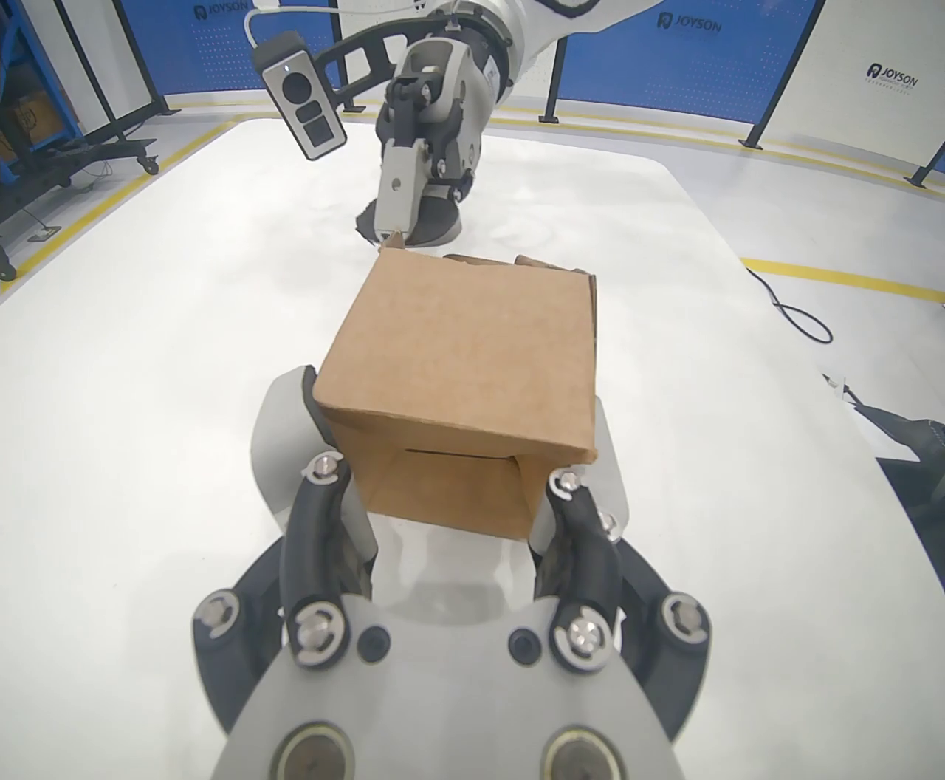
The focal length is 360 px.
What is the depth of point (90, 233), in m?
0.28
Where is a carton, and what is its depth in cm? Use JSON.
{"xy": [465, 349], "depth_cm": 11.1}
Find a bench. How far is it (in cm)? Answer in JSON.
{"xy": [147, 368], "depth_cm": 20.0}
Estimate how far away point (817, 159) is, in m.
2.30
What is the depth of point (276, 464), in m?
0.09
